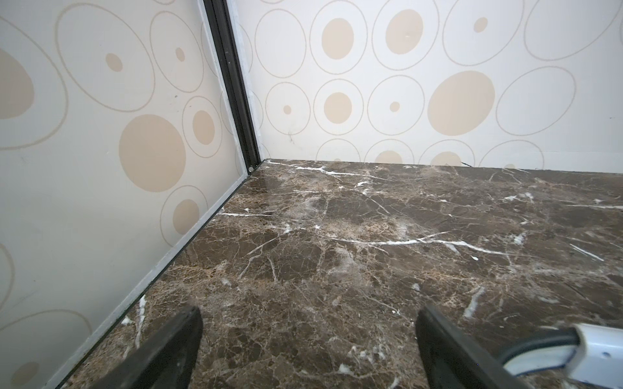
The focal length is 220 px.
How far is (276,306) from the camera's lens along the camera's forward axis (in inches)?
8.73

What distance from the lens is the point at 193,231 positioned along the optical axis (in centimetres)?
38.9

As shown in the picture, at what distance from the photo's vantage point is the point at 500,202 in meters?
0.317

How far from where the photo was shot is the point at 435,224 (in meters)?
0.293

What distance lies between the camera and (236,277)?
254 mm

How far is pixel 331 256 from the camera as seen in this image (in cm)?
26.5

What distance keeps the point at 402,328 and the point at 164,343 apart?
193mm

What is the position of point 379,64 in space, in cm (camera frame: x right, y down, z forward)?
(12.9, -22.1, 39.5)

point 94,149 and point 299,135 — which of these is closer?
point 94,149

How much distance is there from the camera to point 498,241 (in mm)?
262

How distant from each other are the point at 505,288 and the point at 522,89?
0.334m

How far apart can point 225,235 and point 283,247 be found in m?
0.091

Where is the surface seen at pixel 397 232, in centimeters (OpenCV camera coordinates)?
(11.6, 4.8, 28.8)

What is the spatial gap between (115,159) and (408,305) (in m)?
0.368

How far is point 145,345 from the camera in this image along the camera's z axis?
67 mm

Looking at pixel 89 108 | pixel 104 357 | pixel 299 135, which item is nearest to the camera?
pixel 104 357

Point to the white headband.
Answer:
(573, 347)

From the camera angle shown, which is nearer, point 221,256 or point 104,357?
point 104,357
